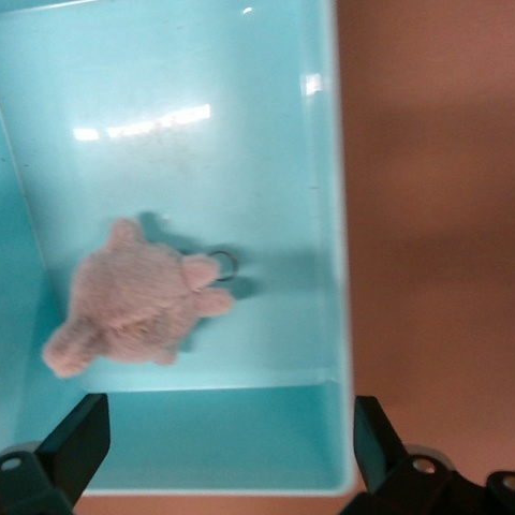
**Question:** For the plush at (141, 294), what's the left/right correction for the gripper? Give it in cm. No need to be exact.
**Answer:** Left: 6 cm.

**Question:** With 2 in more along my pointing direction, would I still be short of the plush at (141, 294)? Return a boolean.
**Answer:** True

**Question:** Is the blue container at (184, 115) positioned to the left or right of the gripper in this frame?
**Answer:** Left.

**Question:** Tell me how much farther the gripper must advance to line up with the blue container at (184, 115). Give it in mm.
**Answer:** 133 mm.

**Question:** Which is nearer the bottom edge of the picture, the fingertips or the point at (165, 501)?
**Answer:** The point at (165, 501).

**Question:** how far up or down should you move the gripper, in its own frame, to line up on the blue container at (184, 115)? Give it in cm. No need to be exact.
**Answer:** Up: 15 cm.

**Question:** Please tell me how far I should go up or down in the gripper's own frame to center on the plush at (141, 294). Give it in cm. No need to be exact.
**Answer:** Up: 3 cm.

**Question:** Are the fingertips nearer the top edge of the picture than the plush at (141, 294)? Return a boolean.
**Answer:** False.

